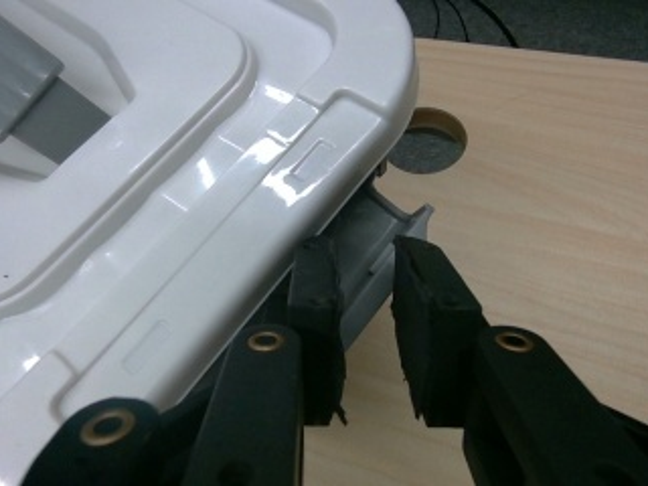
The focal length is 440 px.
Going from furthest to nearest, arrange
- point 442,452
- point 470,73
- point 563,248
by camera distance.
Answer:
1. point 470,73
2. point 563,248
3. point 442,452

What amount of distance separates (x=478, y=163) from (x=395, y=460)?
0.528ft

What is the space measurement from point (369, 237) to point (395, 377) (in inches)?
4.50

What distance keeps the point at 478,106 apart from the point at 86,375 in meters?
0.26

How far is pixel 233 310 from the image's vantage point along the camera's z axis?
0.269 feet

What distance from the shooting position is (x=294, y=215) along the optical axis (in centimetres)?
8.5

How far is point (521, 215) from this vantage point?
0.747 ft

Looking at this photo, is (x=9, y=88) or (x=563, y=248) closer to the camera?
(x=9, y=88)

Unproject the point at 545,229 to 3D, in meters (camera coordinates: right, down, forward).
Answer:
(0.113, -0.007, 0.222)

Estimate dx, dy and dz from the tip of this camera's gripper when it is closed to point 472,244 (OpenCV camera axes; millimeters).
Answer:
(67, -6, 113)

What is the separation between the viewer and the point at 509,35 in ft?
3.64

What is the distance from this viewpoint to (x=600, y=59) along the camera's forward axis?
0.27 m

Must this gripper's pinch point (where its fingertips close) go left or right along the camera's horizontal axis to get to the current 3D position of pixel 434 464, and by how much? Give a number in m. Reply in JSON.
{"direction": "right", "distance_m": 0.036}

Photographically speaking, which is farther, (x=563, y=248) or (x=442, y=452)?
(x=563, y=248)

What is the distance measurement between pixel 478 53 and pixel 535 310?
0.580 feet

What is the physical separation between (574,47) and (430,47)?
3.433 ft

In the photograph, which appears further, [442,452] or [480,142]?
[480,142]

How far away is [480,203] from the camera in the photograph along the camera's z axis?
0.771ft

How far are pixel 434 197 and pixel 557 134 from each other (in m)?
0.08

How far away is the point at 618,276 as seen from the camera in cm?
20.5

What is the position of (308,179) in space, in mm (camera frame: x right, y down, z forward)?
(-3, -12, 86)

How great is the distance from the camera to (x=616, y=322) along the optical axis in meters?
0.20

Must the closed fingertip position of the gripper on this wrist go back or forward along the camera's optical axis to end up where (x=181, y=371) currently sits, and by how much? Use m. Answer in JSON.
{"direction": "back", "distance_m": 0.033}

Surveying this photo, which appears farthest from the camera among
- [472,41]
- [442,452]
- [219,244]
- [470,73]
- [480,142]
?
[472,41]

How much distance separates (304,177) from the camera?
8.7cm

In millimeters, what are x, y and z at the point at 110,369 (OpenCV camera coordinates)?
(-38, 22, 78)

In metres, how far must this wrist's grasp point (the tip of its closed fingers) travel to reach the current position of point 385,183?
0.15
